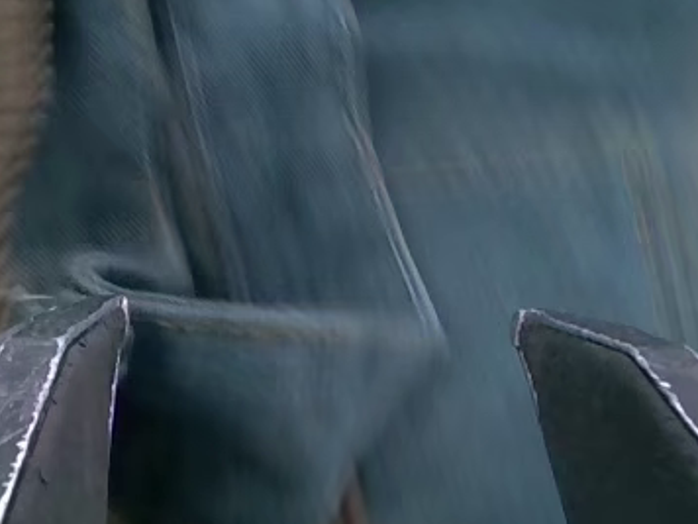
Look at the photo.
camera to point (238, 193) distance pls 6.0 in
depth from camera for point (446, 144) 7.1 in
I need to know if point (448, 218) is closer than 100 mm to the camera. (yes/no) no
